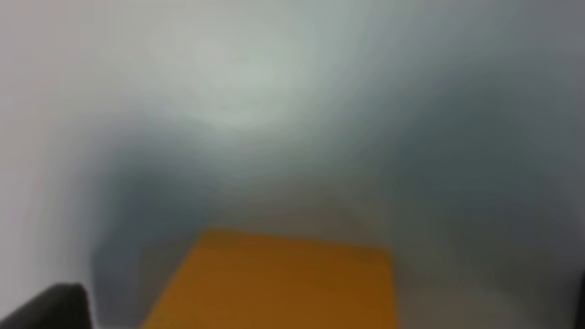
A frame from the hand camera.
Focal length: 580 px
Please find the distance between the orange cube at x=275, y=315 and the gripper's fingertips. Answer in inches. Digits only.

1.1

